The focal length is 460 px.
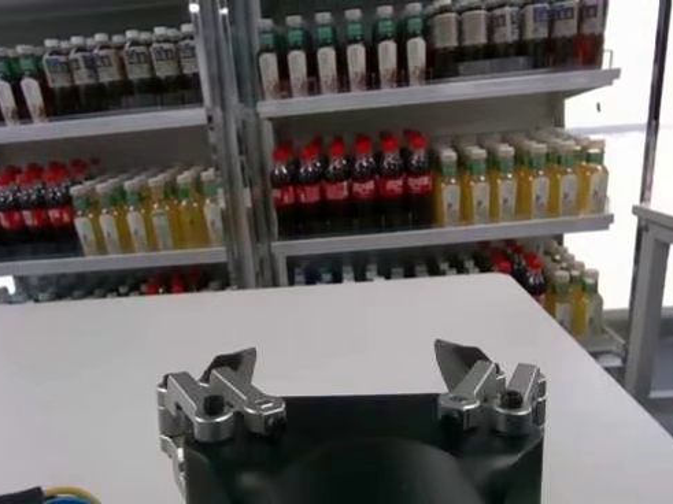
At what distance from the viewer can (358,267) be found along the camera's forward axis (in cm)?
135.4

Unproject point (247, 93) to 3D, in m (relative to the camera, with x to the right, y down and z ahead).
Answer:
(-0.216, -0.383, 1.104)

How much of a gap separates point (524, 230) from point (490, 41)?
0.47 metres

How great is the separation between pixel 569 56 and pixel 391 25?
442 mm

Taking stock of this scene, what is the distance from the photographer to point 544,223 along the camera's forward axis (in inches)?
45.03

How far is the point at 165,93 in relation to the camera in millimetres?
1179

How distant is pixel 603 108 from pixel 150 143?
146.0cm

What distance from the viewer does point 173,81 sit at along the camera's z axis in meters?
1.17

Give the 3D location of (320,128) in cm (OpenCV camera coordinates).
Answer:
(-5.2, -38.9, 143.5)

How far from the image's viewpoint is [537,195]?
1.15 m

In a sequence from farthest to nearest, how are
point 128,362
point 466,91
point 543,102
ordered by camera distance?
point 543,102 > point 466,91 > point 128,362

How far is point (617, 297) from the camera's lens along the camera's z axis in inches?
64.39

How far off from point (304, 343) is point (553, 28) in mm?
1016

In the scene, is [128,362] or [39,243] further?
[39,243]

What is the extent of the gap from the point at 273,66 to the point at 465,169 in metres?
0.55

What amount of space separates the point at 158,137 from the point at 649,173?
54.07 inches

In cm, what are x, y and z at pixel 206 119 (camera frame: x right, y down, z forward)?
(-32.4, -32.8, 113.2)

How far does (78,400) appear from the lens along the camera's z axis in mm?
446

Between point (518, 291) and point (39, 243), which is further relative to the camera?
point (39, 243)

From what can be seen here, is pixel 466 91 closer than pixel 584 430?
No

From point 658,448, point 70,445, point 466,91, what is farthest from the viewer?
point 466,91

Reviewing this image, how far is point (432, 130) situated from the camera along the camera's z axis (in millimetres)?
1444

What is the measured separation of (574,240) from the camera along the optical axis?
1.57 m
